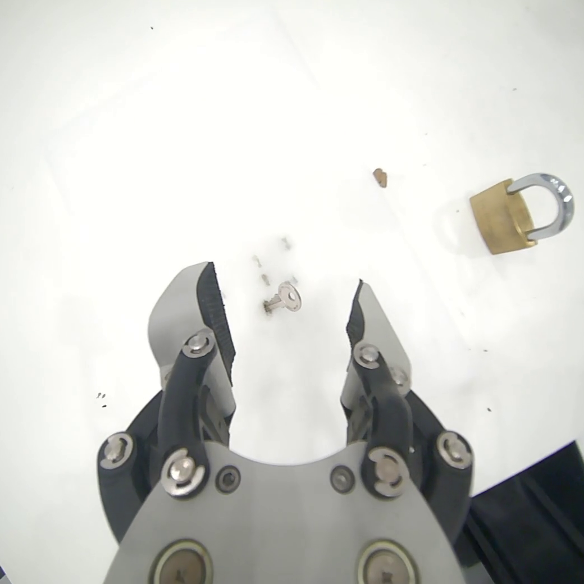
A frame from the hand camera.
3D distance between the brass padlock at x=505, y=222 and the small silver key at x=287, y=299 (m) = 0.149
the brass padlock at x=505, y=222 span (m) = 0.058
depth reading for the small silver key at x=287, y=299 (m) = 0.180
